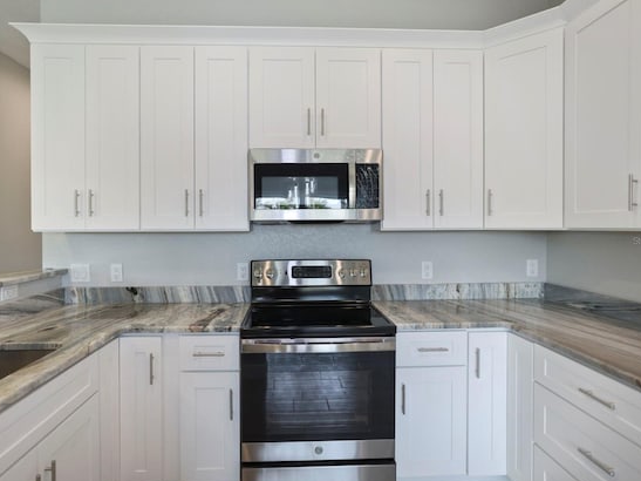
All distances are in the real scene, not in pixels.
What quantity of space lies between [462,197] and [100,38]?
2.25 meters

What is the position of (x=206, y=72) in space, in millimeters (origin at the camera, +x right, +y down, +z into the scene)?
(-646, -953, 2163)

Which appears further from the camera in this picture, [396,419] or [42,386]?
[396,419]

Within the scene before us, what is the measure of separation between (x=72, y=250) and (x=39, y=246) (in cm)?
178

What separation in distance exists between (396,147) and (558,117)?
84 cm

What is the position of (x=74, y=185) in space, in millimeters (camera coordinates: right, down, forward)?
(-1390, -308, 2115)

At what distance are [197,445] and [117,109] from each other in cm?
183

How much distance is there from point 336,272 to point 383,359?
2.19ft

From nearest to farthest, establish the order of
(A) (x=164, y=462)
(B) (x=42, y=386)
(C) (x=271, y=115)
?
(B) (x=42, y=386)
(A) (x=164, y=462)
(C) (x=271, y=115)

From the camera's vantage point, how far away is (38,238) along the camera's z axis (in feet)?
12.2

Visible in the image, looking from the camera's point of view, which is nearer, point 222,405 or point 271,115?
point 222,405

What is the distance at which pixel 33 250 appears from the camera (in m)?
3.67

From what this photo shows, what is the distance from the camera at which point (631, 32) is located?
1.68m

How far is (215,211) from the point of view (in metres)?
2.19

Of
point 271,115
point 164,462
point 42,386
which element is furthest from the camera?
point 271,115

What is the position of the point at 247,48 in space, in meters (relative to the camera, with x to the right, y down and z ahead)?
(-0.41, -1.09, 2.18)

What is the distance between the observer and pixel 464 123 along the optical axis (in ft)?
7.62

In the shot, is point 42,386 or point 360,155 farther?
point 360,155

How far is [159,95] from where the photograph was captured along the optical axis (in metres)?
2.14

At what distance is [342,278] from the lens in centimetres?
243

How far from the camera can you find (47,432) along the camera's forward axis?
1.21 meters

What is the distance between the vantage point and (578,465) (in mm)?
1502

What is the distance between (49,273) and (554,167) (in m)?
2.93
